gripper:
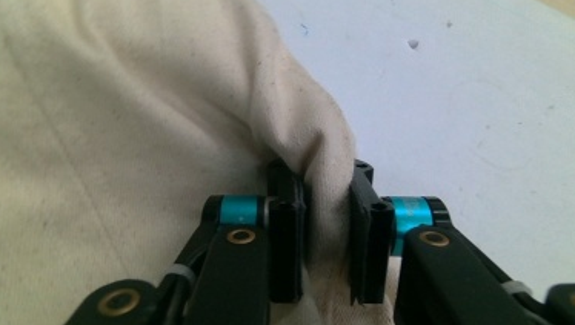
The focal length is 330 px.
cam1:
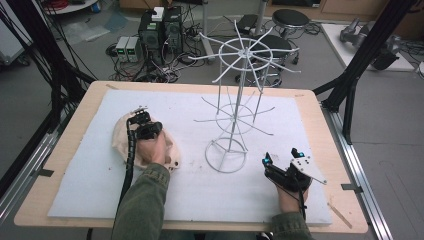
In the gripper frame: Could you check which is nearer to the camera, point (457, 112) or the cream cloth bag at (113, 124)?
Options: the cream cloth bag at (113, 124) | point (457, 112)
the cream cloth bag at (113, 124)
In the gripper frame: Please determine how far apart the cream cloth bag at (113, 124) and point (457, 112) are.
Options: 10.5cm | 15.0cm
15.0cm
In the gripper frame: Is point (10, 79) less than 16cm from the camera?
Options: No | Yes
Yes
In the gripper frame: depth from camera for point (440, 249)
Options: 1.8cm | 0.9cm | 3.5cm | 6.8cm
6.8cm
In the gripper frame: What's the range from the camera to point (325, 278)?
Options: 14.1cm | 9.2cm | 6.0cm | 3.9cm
9.2cm
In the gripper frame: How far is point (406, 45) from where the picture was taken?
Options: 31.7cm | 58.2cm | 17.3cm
17.3cm
